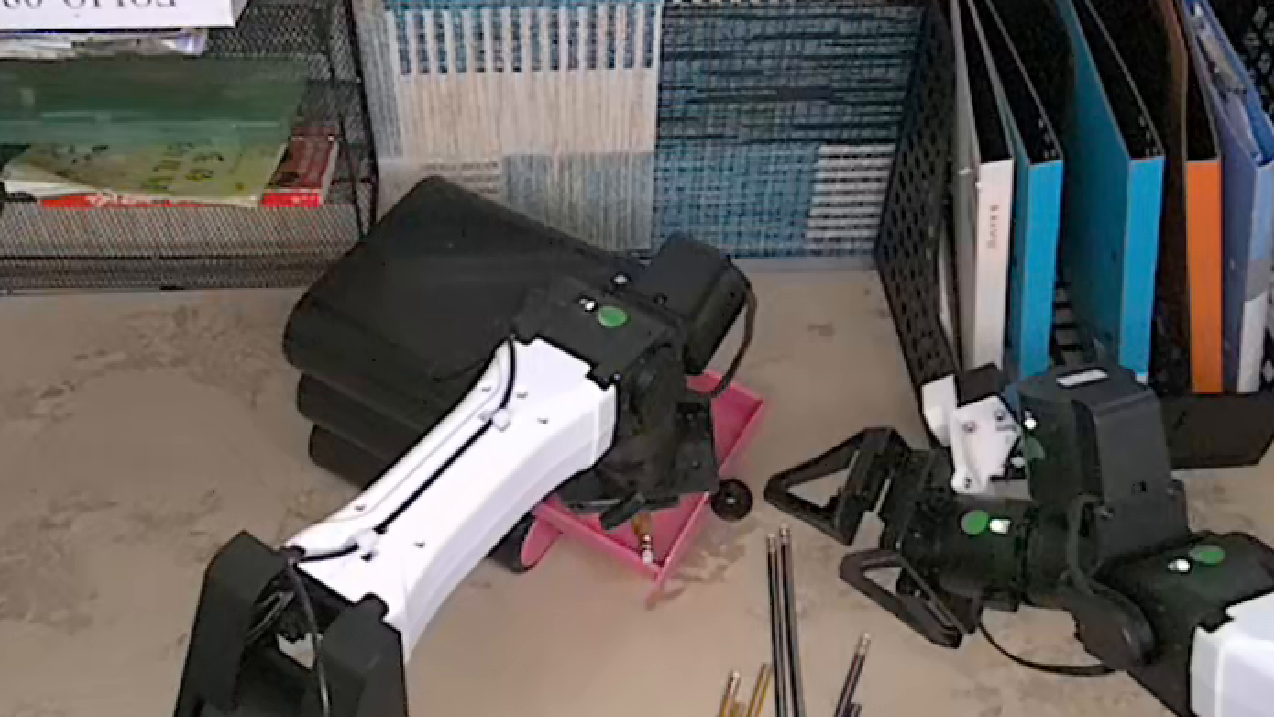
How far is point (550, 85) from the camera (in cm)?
113.2
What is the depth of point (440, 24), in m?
1.082
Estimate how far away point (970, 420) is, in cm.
80.8
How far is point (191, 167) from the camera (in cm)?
102.8
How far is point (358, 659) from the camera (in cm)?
56.6
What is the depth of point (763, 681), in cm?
97.7
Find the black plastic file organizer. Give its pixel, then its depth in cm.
(1067, 180), 87.2 cm
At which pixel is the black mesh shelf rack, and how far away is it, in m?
(237, 158), 1.038 m
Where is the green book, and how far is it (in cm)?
(244, 105), 101.7 cm
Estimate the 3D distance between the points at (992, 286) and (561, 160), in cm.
40.4
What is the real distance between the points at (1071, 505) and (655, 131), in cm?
59.9
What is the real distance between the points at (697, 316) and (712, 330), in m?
0.015
